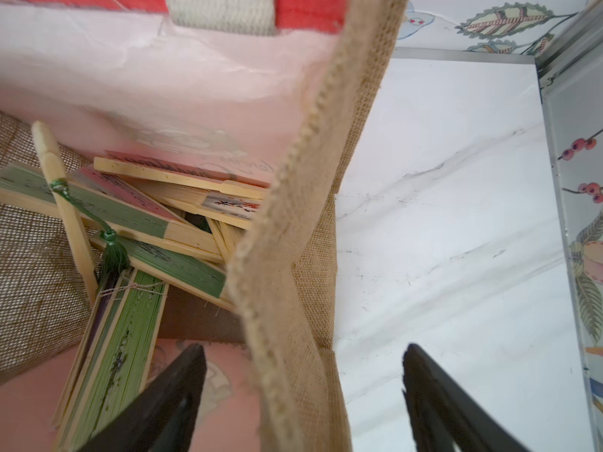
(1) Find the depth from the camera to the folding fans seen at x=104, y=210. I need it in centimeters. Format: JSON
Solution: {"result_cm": 18.1}
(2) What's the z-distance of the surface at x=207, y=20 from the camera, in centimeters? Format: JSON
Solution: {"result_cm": 8.3}
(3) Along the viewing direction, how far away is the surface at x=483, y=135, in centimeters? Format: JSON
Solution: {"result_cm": 29.9}
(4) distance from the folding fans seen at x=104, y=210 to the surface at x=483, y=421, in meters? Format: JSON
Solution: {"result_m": 0.226}
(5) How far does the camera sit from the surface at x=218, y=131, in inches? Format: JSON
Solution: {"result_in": 5.8}
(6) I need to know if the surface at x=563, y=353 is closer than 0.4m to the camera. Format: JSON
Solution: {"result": true}
